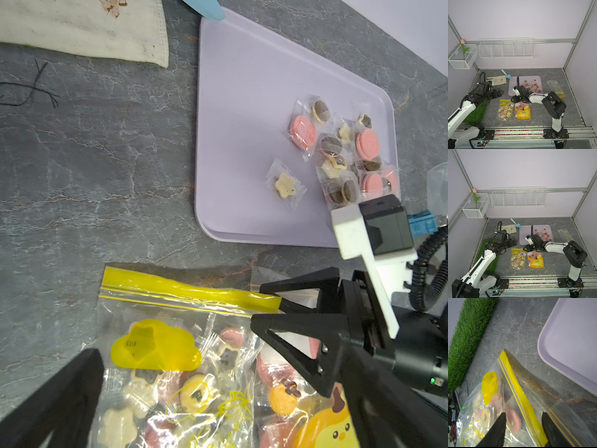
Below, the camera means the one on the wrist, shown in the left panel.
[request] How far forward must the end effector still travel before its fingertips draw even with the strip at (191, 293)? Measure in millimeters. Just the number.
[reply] 126
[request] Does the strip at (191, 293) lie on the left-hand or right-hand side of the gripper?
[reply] left
